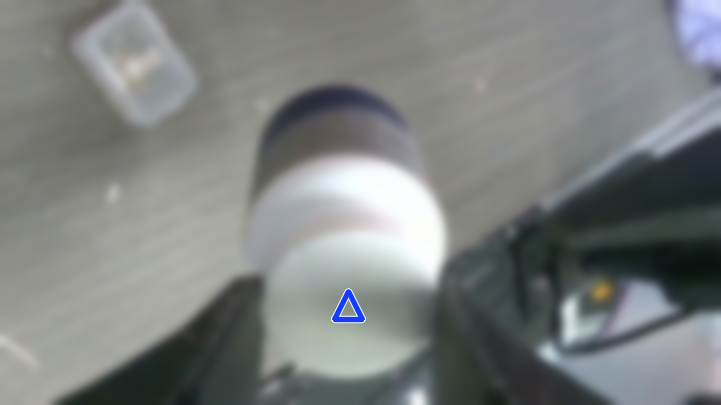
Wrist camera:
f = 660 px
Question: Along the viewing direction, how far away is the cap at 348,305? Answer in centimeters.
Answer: I'd say 13.8 centimeters.

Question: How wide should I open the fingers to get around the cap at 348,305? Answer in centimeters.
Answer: I'd say 3.6 centimeters.

